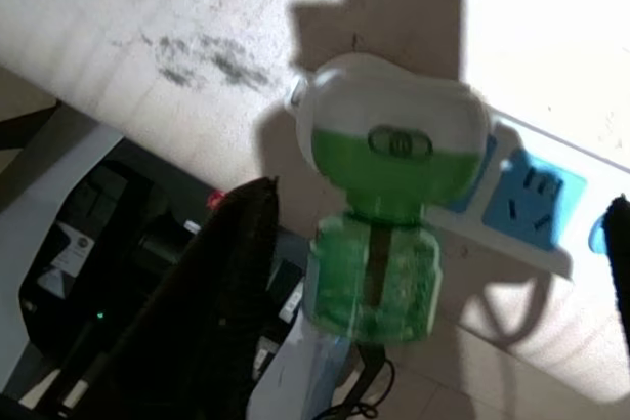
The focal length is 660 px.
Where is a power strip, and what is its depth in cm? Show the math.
Pixel: (545, 190)
Endpoints: (542, 268), (591, 154)
Apparent size = sqrt((591 - 542)^2 + (268 - 154)^2) = 124 px
True size ≈ 5.7 cm
Distance from the camera = focal length * true size / apparent size = 660 * 5.7 / 124 = 30.3 cm
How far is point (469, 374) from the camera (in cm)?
129.2
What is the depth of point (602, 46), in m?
0.285
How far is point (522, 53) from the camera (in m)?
0.290
